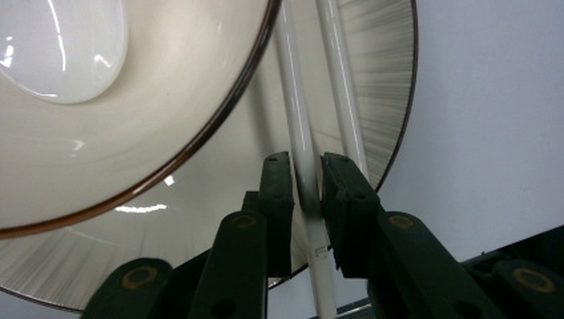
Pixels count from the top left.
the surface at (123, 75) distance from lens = 99 millimetres.
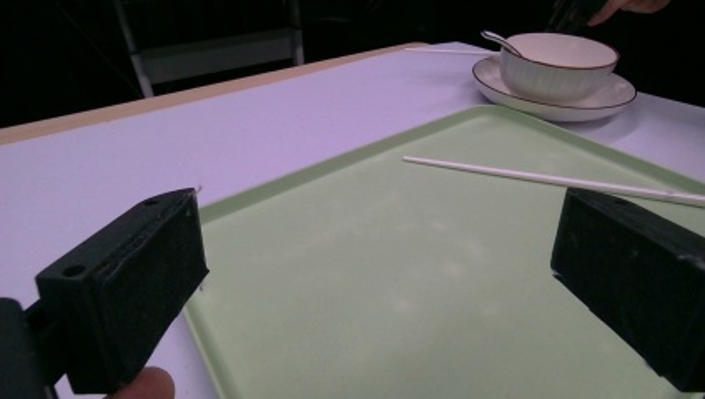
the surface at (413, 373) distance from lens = 181 millimetres.
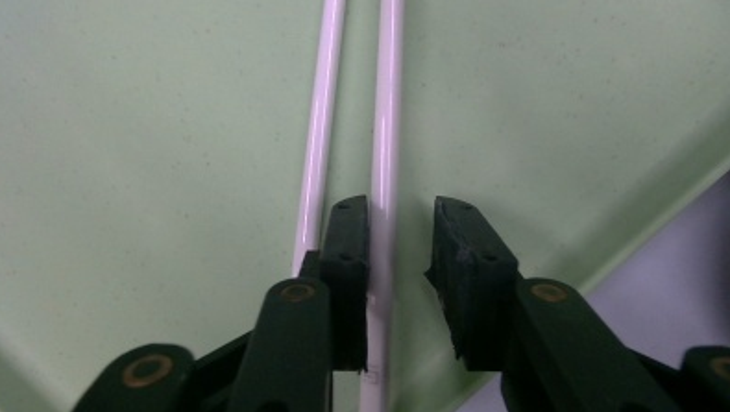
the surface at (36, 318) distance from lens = 129 millimetres.
